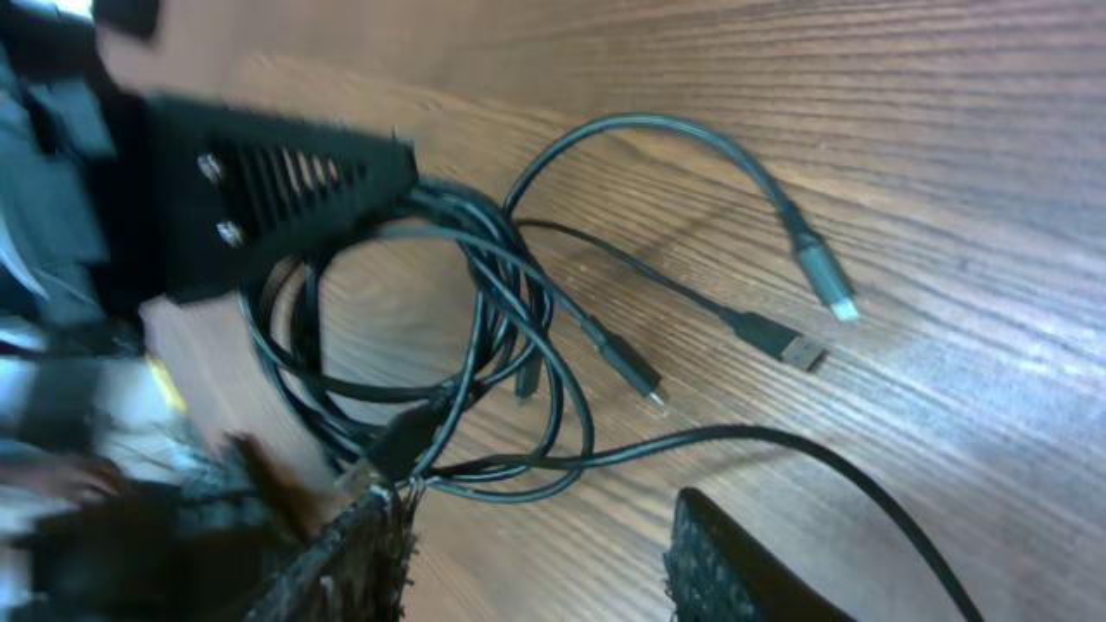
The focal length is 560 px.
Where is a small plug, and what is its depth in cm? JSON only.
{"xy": [778, 339], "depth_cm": 25.5}
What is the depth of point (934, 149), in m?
0.230
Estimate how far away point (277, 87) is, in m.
0.679
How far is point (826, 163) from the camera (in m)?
0.256
